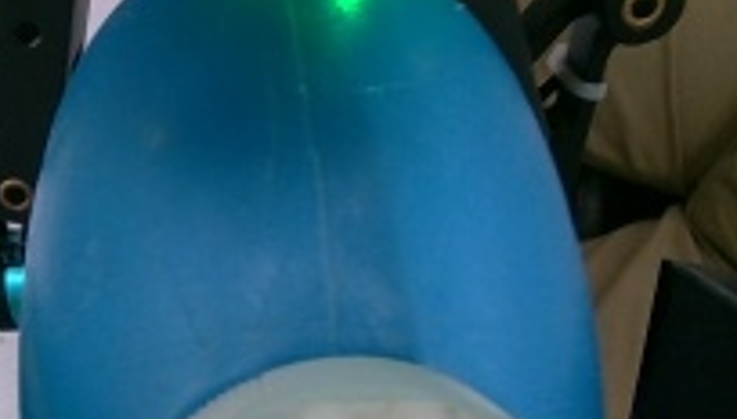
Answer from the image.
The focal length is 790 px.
Estimate the camera's range to pixel <254, 12>. I need it in centimetres. Reply in plain English.
8.3 centimetres from the camera.
Give the range difference of pixel <659, 128> relative to pixel <496, 164>. I need it in centimetres. Reply in plain English.
Looks like 42.9 centimetres.
Camera distance of pixel <720, 117>? I need it in centimetres. Reply in plain English.
I'd say 50.6 centimetres.
How far back from the lens is pixel <460, 326>? I need it in centimetres. Reply in plain English.
That's 7.9 centimetres.
depth of pixel <88, 92>
I need it in centimetres. Reply in plain English.
I'd estimate 8.5 centimetres.
